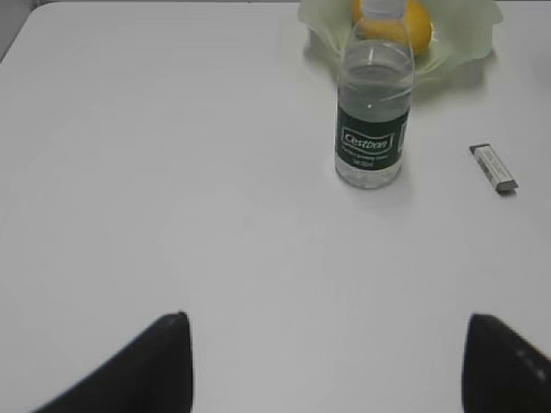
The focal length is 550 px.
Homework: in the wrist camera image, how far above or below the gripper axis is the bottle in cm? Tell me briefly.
2.2 centimetres up in the tool frame.
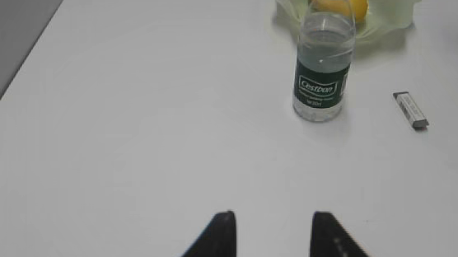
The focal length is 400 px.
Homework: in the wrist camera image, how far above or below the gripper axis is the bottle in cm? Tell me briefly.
1.9 centimetres up in the tool frame.
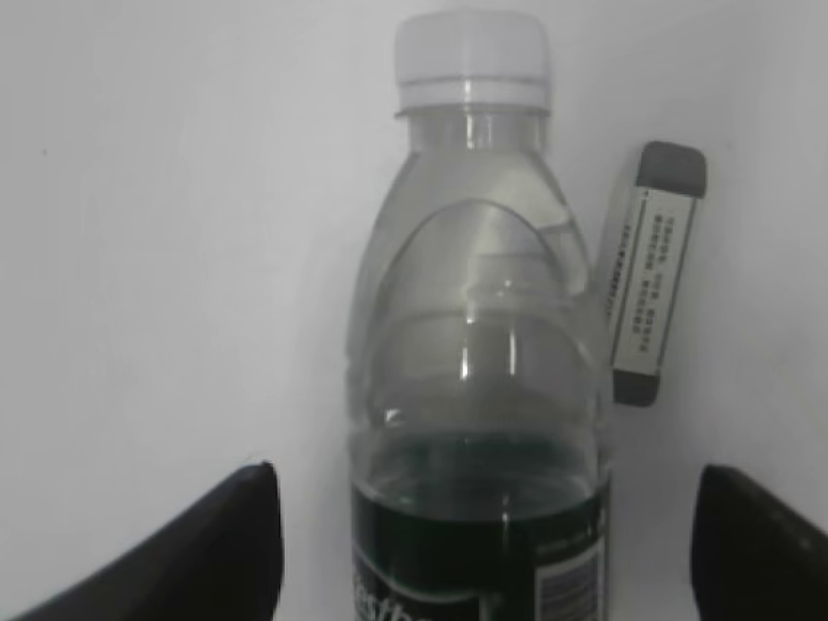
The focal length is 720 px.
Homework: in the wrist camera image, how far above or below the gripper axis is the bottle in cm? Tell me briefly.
1.6 centimetres up in the tool frame.
